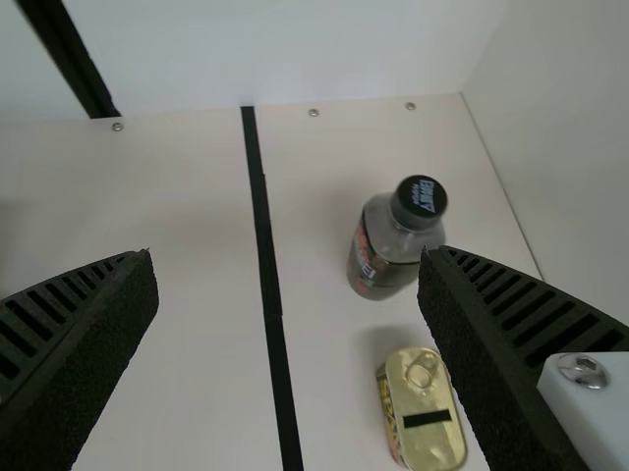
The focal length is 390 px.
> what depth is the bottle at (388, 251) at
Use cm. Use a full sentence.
The bottle at (388, 251) is at a depth of 30.9cm.
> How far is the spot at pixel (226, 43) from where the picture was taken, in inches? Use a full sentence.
From where the picture was taken, the spot at pixel (226, 43) is about 17.2in away.
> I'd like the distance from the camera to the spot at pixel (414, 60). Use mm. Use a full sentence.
The depth of the spot at pixel (414, 60) is 504mm.
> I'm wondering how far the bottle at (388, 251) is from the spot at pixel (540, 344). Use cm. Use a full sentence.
A straight line from the spot at pixel (540, 344) to the bottle at (388, 251) would be 23.8cm long.
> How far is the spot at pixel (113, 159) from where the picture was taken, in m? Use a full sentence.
From the lens, the spot at pixel (113, 159) is about 0.470m away.
